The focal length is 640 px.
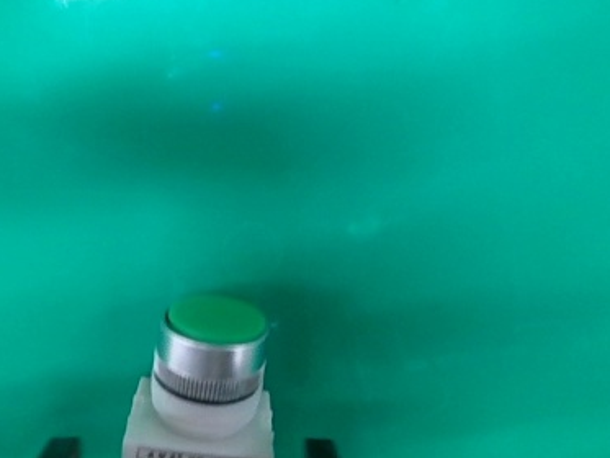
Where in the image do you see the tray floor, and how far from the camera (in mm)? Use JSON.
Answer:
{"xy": [471, 159], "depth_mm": 162}

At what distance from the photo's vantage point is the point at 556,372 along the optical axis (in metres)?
0.183

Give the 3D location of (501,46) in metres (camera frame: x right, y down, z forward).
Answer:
(0.046, -0.043, 0.155)

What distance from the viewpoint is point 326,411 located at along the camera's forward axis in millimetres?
179

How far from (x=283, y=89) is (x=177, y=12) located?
1.19 inches

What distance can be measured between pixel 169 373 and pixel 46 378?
0.154 ft

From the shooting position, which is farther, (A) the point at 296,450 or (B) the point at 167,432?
(A) the point at 296,450

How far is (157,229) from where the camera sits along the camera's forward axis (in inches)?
6.22

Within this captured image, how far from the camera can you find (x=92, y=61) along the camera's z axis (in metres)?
0.144

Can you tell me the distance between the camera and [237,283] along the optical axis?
165 mm

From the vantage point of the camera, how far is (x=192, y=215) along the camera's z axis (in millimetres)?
158

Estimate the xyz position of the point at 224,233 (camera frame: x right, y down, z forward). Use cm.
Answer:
(-2.1, 0.1, 16.0)

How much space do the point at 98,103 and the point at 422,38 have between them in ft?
0.255

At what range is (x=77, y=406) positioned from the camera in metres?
0.170

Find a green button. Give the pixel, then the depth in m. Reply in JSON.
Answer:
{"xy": [211, 408], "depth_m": 0.143}

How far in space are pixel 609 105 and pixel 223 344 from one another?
0.109 m

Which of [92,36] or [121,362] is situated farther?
[121,362]

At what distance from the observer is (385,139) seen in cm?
15.8
